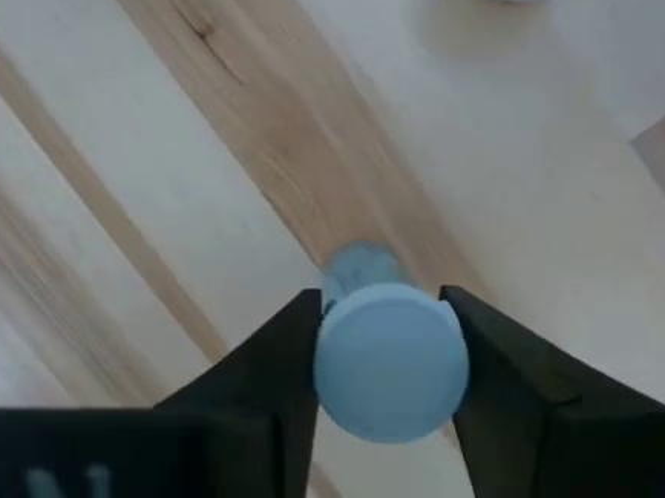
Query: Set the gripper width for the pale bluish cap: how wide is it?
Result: 2.5 centimeters
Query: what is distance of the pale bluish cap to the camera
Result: 8.2 centimeters
